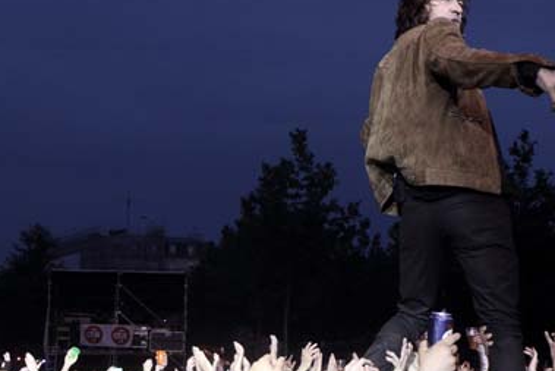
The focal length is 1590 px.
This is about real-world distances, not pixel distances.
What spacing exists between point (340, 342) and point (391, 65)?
39.0 m

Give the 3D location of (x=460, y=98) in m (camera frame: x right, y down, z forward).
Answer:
(0.65, -0.30, 5.64)

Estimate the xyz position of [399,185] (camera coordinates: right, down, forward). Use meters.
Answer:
(0.44, 0.00, 5.78)

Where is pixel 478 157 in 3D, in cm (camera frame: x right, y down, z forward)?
(70, -10, 555)

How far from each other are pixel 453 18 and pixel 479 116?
1.32ft

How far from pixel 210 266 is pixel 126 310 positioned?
92.0 ft

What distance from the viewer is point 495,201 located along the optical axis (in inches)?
221

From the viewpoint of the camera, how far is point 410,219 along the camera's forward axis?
18.8ft

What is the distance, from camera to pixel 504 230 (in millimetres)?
5631

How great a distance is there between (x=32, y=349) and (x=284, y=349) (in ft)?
96.6

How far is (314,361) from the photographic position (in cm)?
971

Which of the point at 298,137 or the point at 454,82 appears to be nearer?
the point at 454,82

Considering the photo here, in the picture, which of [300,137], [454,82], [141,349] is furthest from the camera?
[300,137]

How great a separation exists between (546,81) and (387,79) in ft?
3.19

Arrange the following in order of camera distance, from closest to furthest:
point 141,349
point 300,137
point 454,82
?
point 454,82 → point 141,349 → point 300,137

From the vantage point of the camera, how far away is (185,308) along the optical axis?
33941mm

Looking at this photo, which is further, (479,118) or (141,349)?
(141,349)

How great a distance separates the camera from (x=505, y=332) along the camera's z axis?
219 inches

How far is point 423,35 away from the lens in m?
5.63

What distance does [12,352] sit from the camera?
238ft

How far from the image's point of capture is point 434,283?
5779 millimetres

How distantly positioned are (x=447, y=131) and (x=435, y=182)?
0.19 meters
